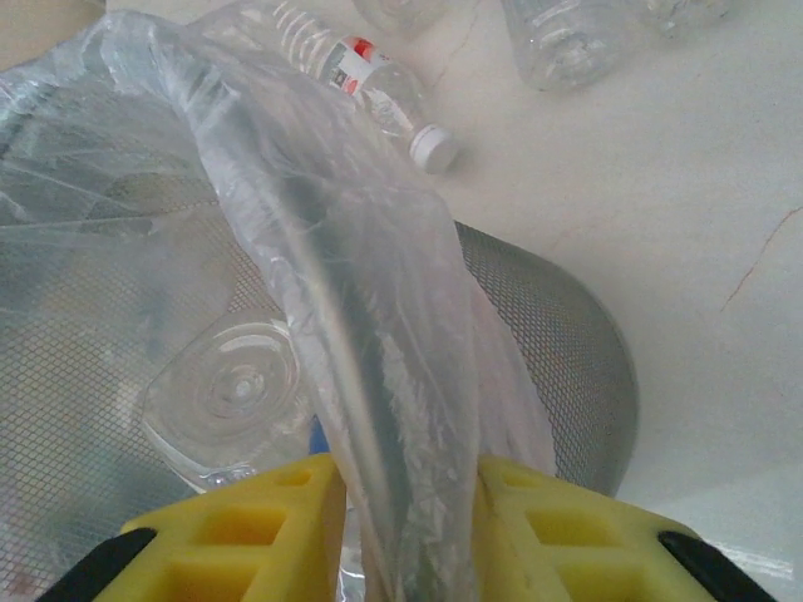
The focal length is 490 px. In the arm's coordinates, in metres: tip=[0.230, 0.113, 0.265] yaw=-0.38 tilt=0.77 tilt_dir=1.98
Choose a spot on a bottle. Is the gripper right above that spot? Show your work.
Bottle: pixel (570, 43)
Going straight down, the gripper lands at: (637, 372)
Offset right in the image ~ -0.038 m
Offset up in the image ~ 0.219 m
Image right, in the arm's axes = (cos(yaw), sin(yaw)) = (cos(-0.38), sin(-0.38)) = (0.929, -0.371)
Image up, in the arm's axes = (-sin(yaw), cos(yaw)) = (0.371, 0.929)
Move = offset right * image right + offset up * image up = -0.038 * (0.929, -0.371) + 0.219 * (0.371, 0.929) = (0.046, 0.218) m
Target = tip + move = (0.230, 0.113) + (0.046, 0.218) = (0.276, 0.331) m
Length of the move = sqrt(0.046**2 + 0.218**2) = 0.223 m
Lined up (within 0.02 m)? 0.223 >= 0.02, so no
